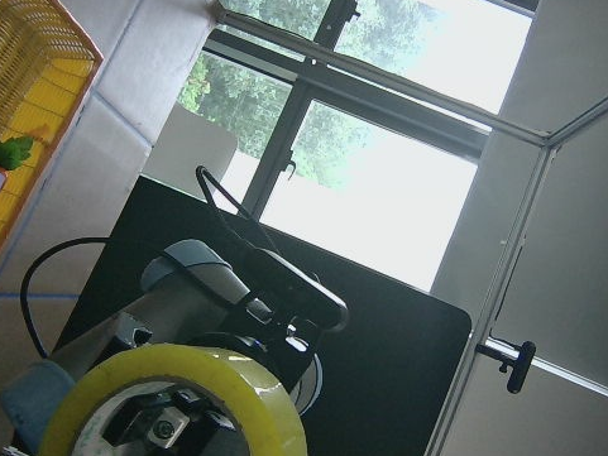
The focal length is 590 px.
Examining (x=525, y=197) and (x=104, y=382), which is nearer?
(x=104, y=382)

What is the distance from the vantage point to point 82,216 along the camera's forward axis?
1.261 meters

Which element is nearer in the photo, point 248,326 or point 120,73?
point 248,326

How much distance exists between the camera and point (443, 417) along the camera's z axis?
1366 mm

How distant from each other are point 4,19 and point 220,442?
698mm

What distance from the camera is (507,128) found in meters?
1.437

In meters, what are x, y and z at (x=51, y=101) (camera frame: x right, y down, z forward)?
(-0.383, -0.192, 0.899)

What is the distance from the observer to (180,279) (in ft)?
1.744

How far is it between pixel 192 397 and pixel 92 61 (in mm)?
766

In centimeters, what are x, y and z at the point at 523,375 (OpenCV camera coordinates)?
(49.1, 33.0, 131.0)

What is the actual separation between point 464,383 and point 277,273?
107.5 cm

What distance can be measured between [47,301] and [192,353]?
1148 millimetres

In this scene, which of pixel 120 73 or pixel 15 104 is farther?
pixel 120 73

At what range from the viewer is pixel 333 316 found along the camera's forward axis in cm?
41.6

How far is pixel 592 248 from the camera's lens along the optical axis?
8.326 feet

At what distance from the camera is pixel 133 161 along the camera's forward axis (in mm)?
1398

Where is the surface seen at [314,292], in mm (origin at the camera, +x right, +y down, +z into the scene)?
(7, 46, 423)

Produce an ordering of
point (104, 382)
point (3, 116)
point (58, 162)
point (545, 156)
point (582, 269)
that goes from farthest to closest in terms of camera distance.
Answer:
point (582, 269) > point (545, 156) > point (58, 162) > point (3, 116) > point (104, 382)

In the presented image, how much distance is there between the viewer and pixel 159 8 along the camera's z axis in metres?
1.202

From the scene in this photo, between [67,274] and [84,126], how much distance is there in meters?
0.375

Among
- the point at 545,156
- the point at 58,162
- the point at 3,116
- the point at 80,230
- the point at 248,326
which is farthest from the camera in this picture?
the point at 545,156

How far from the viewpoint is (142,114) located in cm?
133.5

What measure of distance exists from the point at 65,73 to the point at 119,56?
23.5 cm
